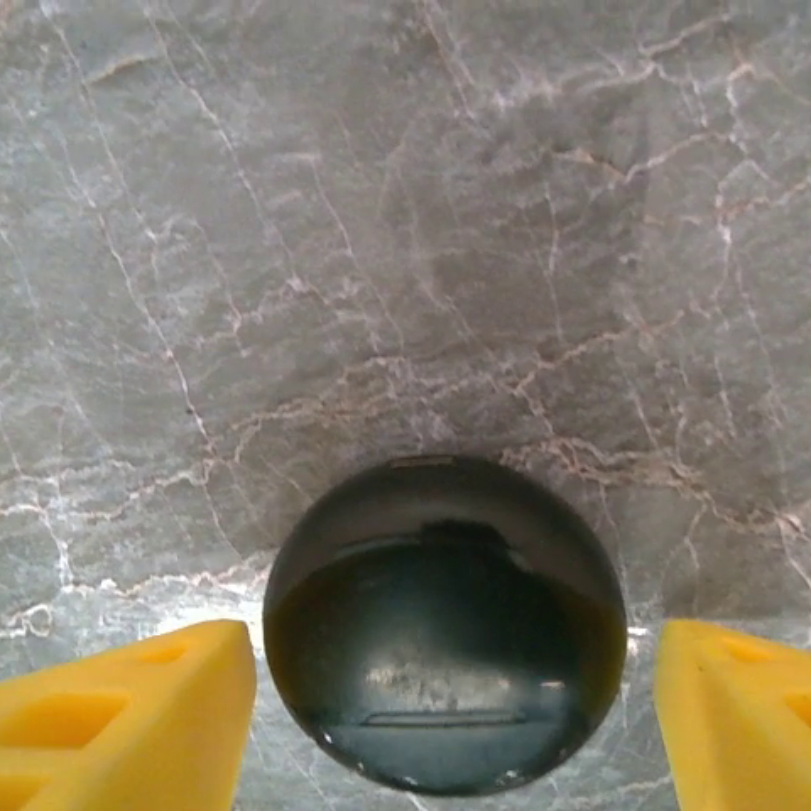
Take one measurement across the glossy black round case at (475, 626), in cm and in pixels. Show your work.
Actual size ≈ 4.6 cm
Opposite edges: (264, 626), (625, 626)
Apparent size = 625 − 264 = 361 px
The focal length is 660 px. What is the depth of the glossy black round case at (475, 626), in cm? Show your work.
Depth = focal length × actual size / apparent size = 660 × 4.6 / 361 = 8.4 cm
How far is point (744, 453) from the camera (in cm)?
9.2
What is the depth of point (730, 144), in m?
0.081
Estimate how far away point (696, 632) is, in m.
0.083
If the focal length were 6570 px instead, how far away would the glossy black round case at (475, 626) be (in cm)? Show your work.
Depth = focal length × actual size / apparent size = 6570 × 4.6 / 361 = 83.7 cm
